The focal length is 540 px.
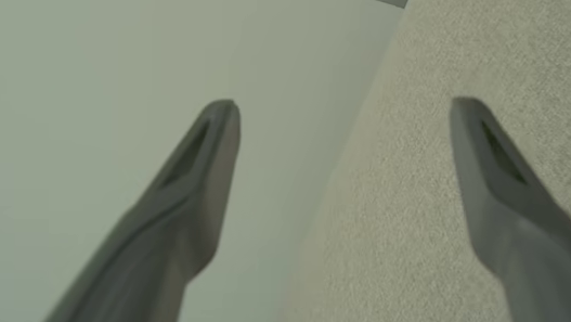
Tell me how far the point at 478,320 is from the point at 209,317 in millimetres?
829

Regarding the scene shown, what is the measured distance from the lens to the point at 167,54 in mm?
713

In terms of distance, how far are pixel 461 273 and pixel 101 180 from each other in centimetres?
67.2

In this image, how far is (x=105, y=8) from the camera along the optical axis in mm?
672

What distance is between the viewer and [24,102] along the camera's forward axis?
743mm

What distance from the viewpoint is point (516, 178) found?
0.09 m

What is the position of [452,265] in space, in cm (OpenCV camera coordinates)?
(7.9, 4.9, 25.9)

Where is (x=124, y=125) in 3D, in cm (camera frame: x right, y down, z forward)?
(-22.6, -5.2, 77.2)

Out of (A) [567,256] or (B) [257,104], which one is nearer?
(A) [567,256]

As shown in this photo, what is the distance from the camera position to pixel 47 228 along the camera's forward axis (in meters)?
0.87

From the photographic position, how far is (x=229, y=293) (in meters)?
0.98

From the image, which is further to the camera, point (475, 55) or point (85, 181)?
point (85, 181)

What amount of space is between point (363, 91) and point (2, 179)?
0.54 meters

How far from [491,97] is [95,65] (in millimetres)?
593

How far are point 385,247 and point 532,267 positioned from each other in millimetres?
262

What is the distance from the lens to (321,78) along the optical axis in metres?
0.74

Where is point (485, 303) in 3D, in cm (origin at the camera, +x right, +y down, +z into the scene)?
(8.5, 5.9, 23.2)

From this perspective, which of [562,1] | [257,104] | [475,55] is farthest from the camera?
[257,104]

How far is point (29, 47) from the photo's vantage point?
697 millimetres

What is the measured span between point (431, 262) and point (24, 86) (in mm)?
637

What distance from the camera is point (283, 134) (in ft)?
2.61

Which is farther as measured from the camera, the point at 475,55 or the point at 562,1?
the point at 475,55

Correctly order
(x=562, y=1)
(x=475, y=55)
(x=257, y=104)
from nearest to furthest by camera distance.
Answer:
(x=562, y=1) → (x=475, y=55) → (x=257, y=104)
